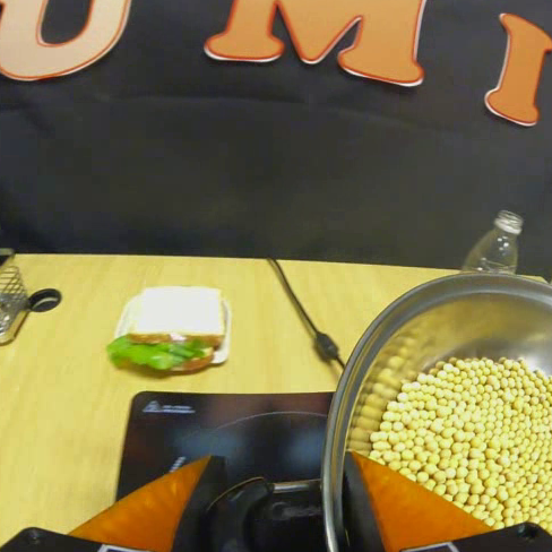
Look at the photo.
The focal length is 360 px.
### Please tell me the depth of the sandwich at pixel (x=174, y=336) as seen from the camera.
1. 58 centimetres
2. 96 centimetres
3. 21 centimetres
4. 35 centimetres
4.

### What gripper opening do I need for the sandwich at pixel (x=174, y=336)?
1. 5 centimetres
2. 10 centimetres
2.

